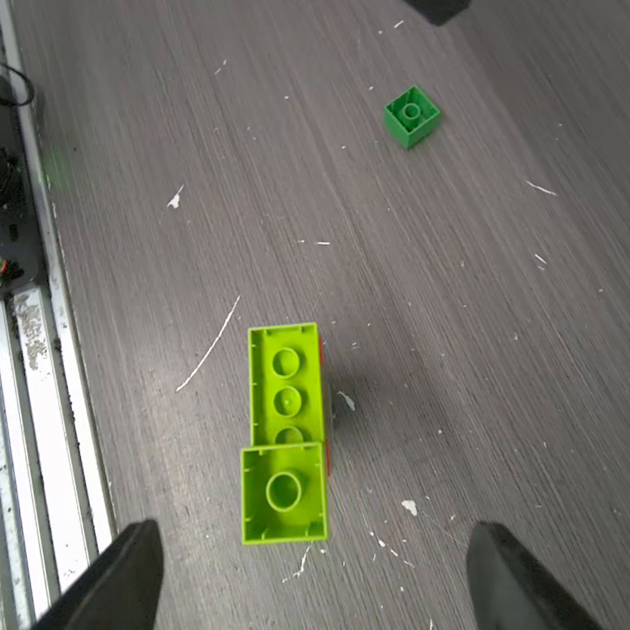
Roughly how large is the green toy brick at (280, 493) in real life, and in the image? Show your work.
Real span ≈ 3.2 cm
Opposite edges: (242, 495), (326, 491)
Span in the image = sqrt((326 - 242)^2 + (495 - 491)^2) = 84 px
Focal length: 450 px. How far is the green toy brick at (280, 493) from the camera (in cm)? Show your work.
Distance from the camera = focal length * real span / span in the image = 450 * 3.2 / 84 = 17.1 cm
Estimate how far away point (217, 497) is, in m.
0.308
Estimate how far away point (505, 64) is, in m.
0.385
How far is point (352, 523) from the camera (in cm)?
29.6
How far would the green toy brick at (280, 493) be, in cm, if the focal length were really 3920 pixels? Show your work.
Distance from the camera = focal length * real span / span in the image = 3920 * 3.2 / 84 = 149.3 cm
